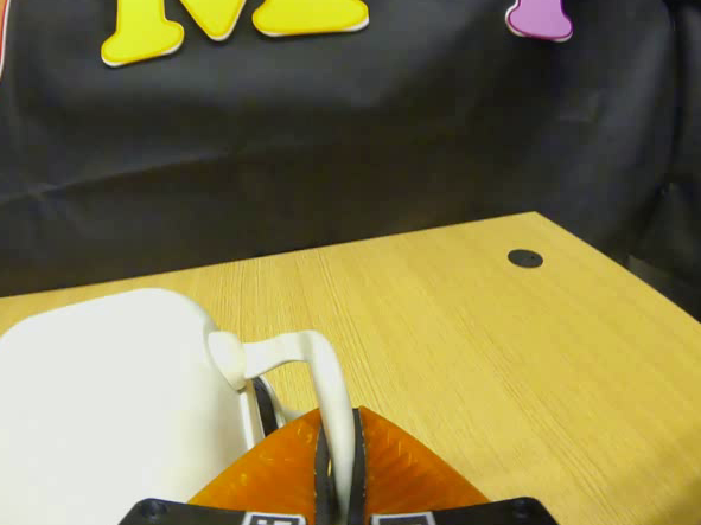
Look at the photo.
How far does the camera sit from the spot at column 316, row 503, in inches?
It's roughly 2.9 in from the lens.
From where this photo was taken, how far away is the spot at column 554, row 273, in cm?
I'd estimate 46.5 cm.
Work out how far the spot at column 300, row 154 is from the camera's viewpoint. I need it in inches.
I'd estimate 18.0 in.
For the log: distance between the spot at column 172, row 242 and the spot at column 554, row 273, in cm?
It's about 52.9 cm.
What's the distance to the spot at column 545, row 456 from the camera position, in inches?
I'd estimate 9.4 in.
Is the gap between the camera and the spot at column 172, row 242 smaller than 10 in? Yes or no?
no
